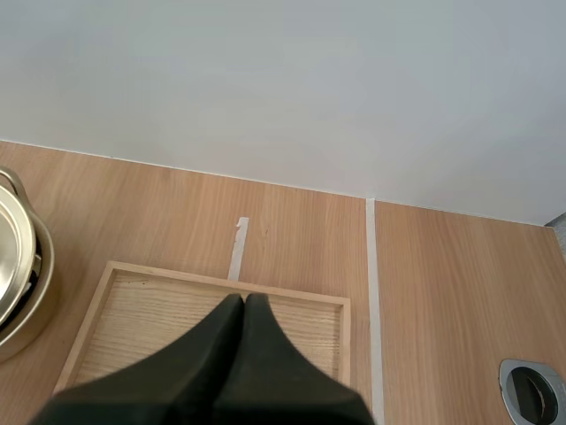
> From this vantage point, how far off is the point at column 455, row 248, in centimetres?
Roughly 44.8 centimetres
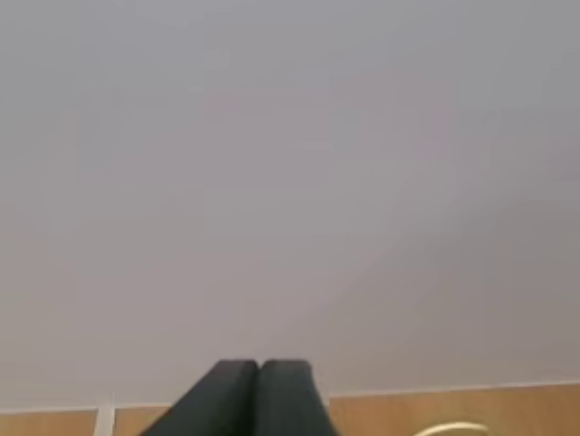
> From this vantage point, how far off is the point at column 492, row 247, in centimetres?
Roughly 43.6 centimetres
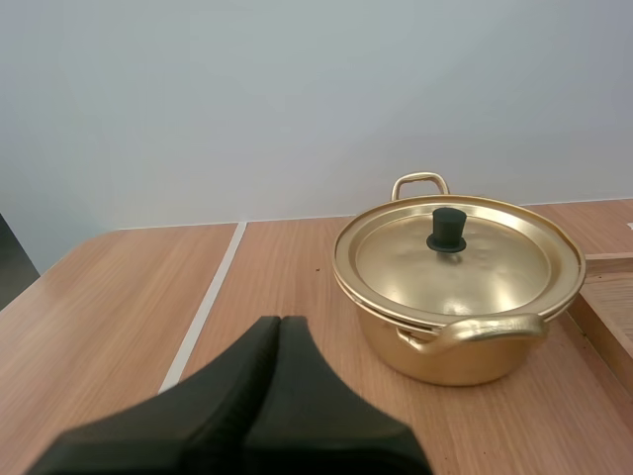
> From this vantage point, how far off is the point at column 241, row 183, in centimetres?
Roughly 48.5 centimetres
